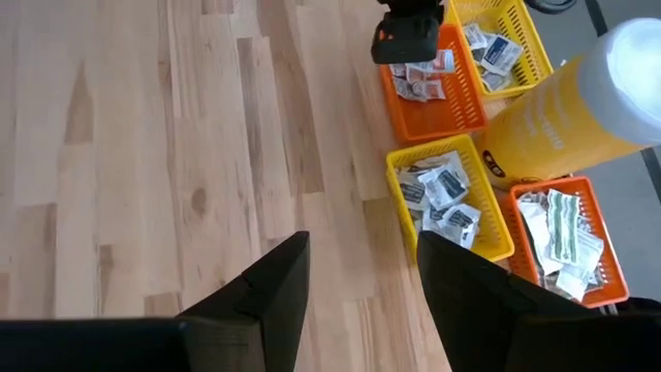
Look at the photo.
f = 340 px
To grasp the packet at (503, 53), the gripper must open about 4.5 cm.
